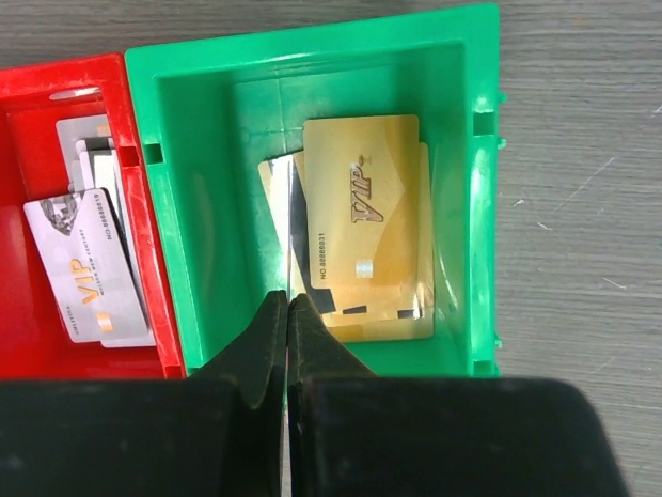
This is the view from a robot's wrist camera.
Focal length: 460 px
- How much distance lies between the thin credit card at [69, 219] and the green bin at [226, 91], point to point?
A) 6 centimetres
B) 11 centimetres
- B)
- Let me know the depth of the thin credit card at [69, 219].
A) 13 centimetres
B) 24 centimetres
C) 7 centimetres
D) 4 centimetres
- B)
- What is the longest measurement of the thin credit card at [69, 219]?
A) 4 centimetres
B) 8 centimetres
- B)
